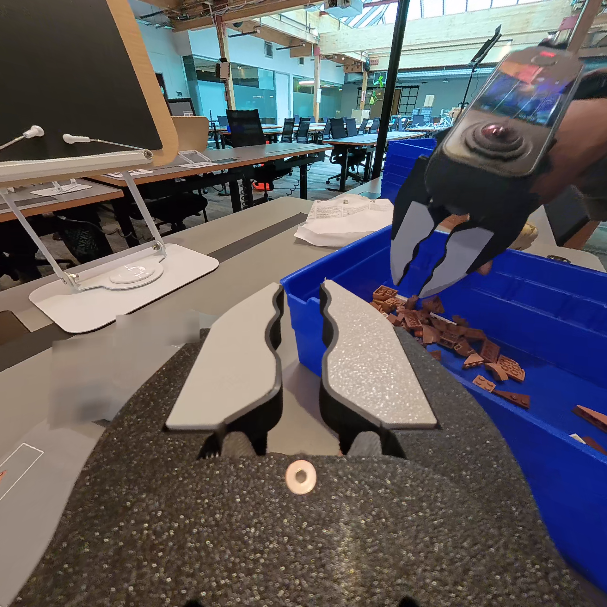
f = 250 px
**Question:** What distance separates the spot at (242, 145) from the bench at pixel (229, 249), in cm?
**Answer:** 297.4 cm

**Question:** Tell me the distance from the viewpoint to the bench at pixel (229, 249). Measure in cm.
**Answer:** 49.5 cm

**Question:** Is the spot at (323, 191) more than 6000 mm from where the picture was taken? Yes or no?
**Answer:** no

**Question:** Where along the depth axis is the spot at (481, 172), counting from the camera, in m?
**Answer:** 0.113 m

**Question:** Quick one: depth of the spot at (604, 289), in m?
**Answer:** 0.226 m

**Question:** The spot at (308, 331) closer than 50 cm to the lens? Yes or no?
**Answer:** yes

